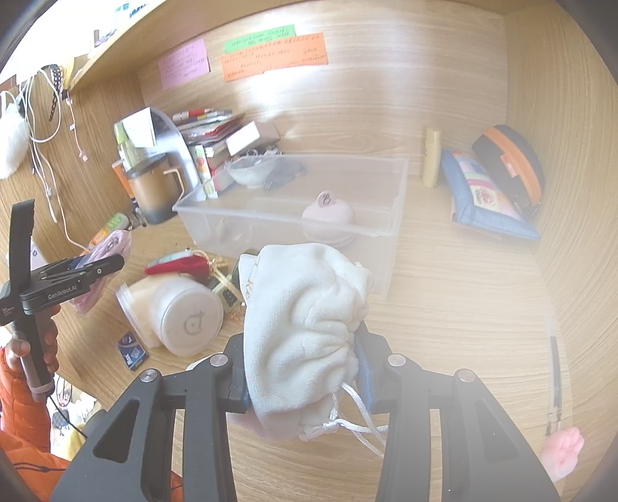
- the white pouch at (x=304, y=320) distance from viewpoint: 8.2 centimetres.
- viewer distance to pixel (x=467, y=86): 24.6 centimetres.
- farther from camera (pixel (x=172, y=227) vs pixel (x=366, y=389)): Pixel (x=172, y=227).
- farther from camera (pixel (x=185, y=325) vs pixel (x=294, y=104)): Pixel (x=294, y=104).
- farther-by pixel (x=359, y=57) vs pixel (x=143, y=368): 10.4 centimetres.
